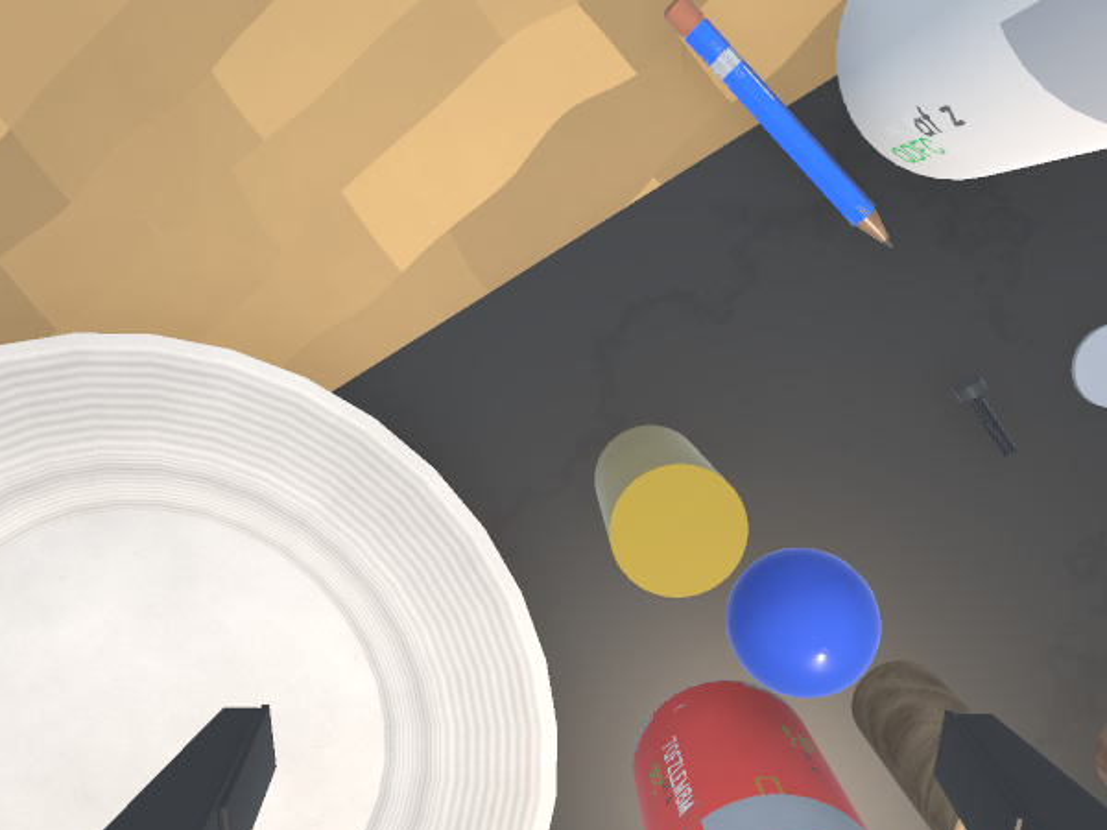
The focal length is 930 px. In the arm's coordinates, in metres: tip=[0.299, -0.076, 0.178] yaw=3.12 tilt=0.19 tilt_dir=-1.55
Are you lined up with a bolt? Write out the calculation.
Bolt: pixel (984, 412)
Spot straight below the gripper: (568, 489)
Error right in the image ≈ 0.113 m
Error up in the image ≈ 0.024 m
Image right, in the arm's axes = (cos(yaw), sin(yaw)) = (cos(3.12), sin(3.12)) = (-1.000, 0.022)
Image up, in the arm's axes = (-sin(yaw), cos(yaw)) = (-0.022, -1.000)
Move = error right × image right + error up × image up = 0.113 × (-1.000, 0.022) + 0.024 × (-0.022, -1.000) = (-0.114, -0.022) m
Target = tip + move = (0.299, -0.076) + (-0.114, -0.022) = (0.185, -0.098) m
Distance to move = √((-0.114)² + (-0.022)²) = 0.116 m
Lined up (within 0.02 m)? 0.116 ≥ 0.02, so no
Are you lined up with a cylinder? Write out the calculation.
Cylinder: pixel (668, 513)
Spot straight below the gripper: (568, 489)
Error right in the image ≈ 0.021 m
Error up in the image ≈ 0.007 m (measured parallel to the ground, though from here the point appears below the landing spot)
Image right, in the arm's axes = (cos(yaw), sin(yaw)) = (cos(3.12), sin(3.12)) = (-1.000, 0.022)
Image up, in the arm's axes = (-sin(yaw), cos(yaw)) = (-0.022, -1.000)
Move = error right × image right + error up × image up = 0.021 × (-1.000, 0.022) + 0.007 × (-0.022, -1.000) = (-0.021, -0.007) m
Target = tip + move = (0.299, -0.076) + (-0.021, -0.007) = (0.278, -0.083) m
Distance to move = √((-0.021)² + (-0.007)²) = 0.022 m
Lined up (within 0.02 m)? 0.022 ≥ 0.02, so no
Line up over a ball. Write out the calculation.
Ball: pixel (803, 622)
Spot straight below the gripper: (568, 489)
Error right in the image ≈ 0.058 m
Error up in the image ≈ -0.025 m
Image right, in the arm's axes = (cos(yaw), sin(yaw)) = (cos(3.12), sin(3.12)) = (-1.000, 0.022)
Image up, in the arm's axes = (-sin(yaw), cos(yaw)) = (-0.022, -1.000)
Move = error right × image right + error up × image up = 0.058 × (-1.000, 0.022) + (-0.025) × (-0.022, -1.000) = (-0.057, 0.026) m
Target = tip + move = (0.299, -0.076) + (-0.057, 0.026) = (0.242, -0.050) m
Distance to move = √((-0.057)² + 0.026²) = 0.063 m
Lined up before moving (within 0.02 m)? 0.063 ≥ 0.02, so no
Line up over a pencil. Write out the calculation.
Pencil: pixel (775, 117)
Spot straight below the gripper: (568, 489)
Error right in the image ≈ 0.052 m
Error up in the image ≈ 0.101 m
Image right, in the arm's axes = (cos(yaw), sin(yaw)) = (cos(3.12), sin(3.12)) = (-1.000, 0.022)
Image up, in the arm's axes = (-sin(yaw), cos(yaw)) = (-0.022, -1.000)
Move = error right × image right + error up × image up = 0.052 × (-1.000, 0.022) + 0.101 × (-0.022, -1.000) = (-0.054, -0.100) m
Target = tip + move = (0.299, -0.076) + (-0.054, -0.100) = (0.245, -0.176) m
Distance to move = √((-0.054)² + (-0.100)²) = 0.114 m
Lined up before moving (within 0.02 m)? 0.114 ≥ 0.02, so no
